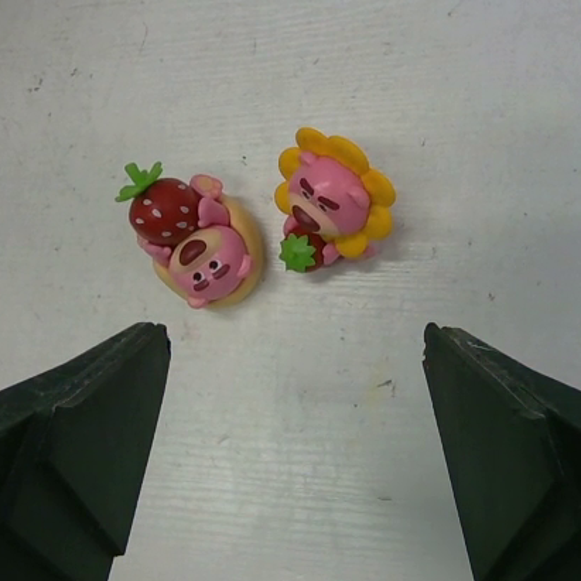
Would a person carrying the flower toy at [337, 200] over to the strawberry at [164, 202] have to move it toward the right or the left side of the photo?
Left.

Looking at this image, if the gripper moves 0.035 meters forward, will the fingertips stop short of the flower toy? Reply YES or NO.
YES.

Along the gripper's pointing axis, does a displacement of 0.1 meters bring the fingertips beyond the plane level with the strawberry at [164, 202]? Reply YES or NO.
YES.

